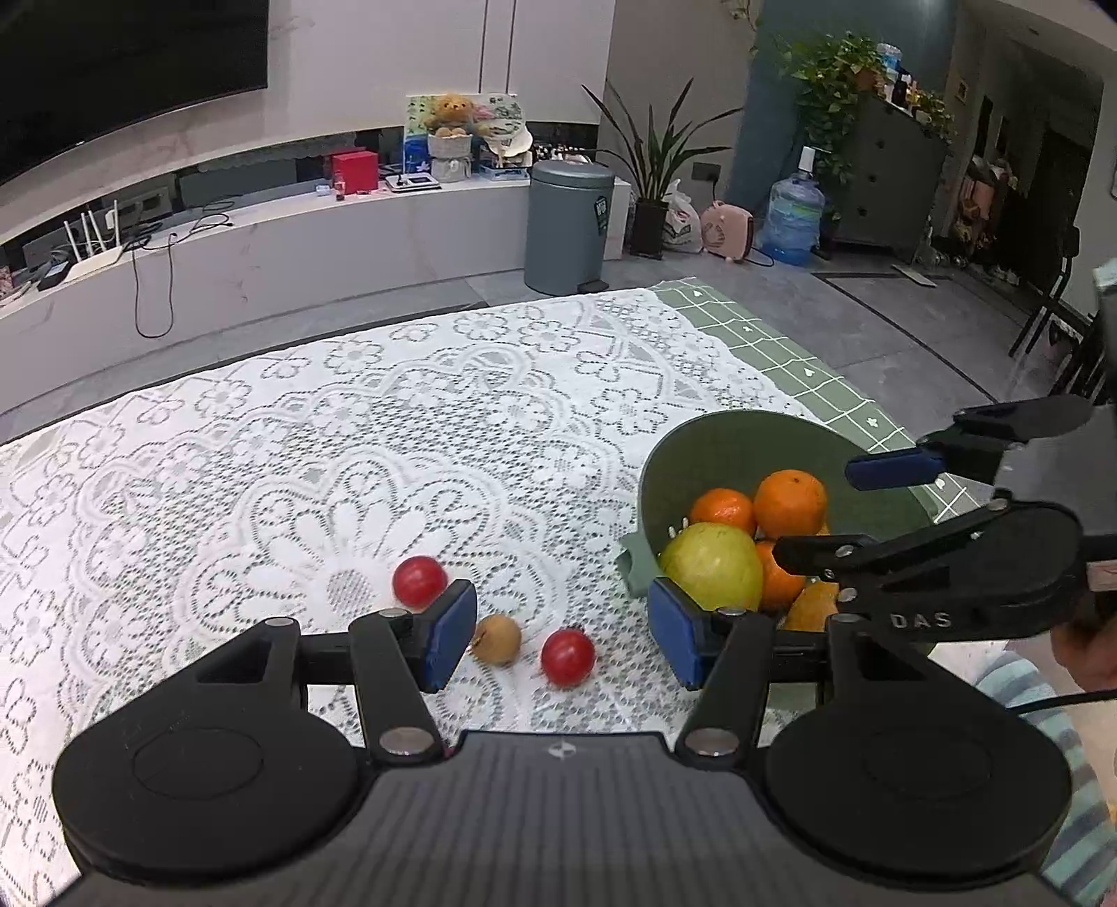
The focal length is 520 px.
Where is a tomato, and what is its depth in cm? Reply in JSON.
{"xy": [567, 658], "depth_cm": 25.5}
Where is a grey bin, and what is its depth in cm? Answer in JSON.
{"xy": [567, 224], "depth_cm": 141.6}
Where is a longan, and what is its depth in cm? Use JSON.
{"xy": [496, 639], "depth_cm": 26.0}
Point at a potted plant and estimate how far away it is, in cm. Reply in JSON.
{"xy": [653, 175], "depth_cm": 173.9}
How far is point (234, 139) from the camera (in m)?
1.122
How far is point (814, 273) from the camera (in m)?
2.128
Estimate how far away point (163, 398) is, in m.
0.409
